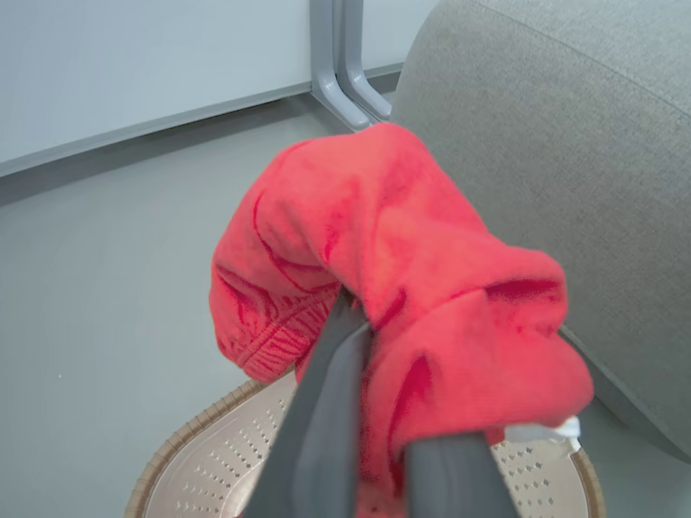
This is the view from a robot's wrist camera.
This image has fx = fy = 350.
Tell me which of pixel 207,115 and pixel 152,39 sits nearer to the lens.
pixel 152,39
distance from camera to pixel 642,116? No need to be exact.
25 cm
Between pixel 415,227 and pixel 453,50, what's closest to the camera?
pixel 415,227
Calculate the distance from pixel 642,116 to pixel 415,227. No need to be exact.
28 cm
What's the camera depth reading for pixel 21,160? No need to be exact.
53 cm
